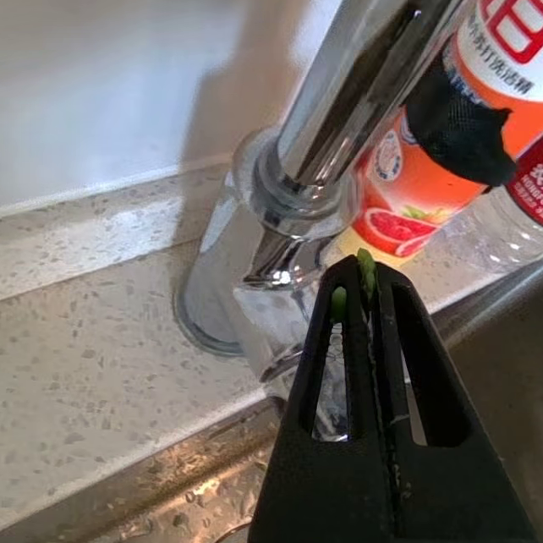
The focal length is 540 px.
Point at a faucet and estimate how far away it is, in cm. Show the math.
Location: (288, 200)
Edge pixels: (253, 133), (358, 184)
Size in pixels = √((358 − 253)² + (184 − 133)²) = 117 px
Real size ≈ 3.9 cm
Depth = focal length × real size / size in pixels = 540 × 3.9 / 117 = 18.0 cm
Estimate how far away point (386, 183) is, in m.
0.261
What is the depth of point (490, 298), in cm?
45.4
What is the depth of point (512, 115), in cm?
20.5
